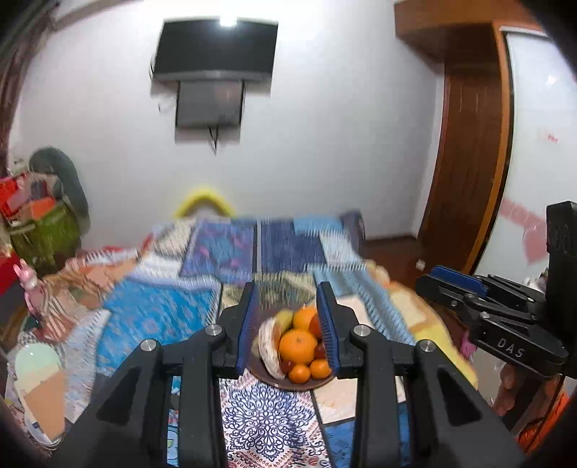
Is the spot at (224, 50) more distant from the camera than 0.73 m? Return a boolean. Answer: true
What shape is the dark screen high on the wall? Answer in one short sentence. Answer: The screen is rectangular.
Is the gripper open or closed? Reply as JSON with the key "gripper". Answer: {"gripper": "open"}
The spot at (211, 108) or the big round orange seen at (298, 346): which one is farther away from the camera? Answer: the spot at (211, 108)
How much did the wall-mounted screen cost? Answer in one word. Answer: Unknown
